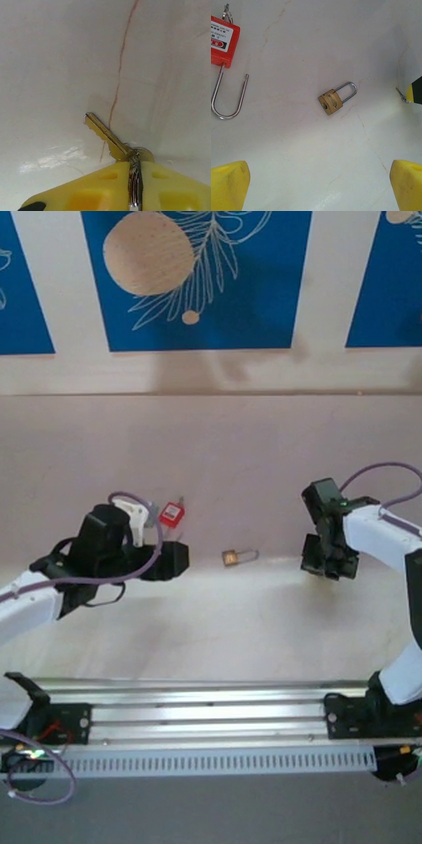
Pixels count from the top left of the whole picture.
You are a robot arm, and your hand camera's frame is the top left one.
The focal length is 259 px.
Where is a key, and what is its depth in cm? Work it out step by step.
Location: (106, 136)
Edges: (84, 117), (127, 158)
Size in pixels = sqrt((127 - 84)**2 + (158 - 117)**2) = 59 px
Physical size ~ 2.3 cm
Depth = focal length * physical size / size in pixels = 259 * 2.3 / 59 = 10.1 cm
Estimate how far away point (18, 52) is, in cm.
8.7
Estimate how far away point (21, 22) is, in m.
0.08
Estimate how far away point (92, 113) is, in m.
0.09
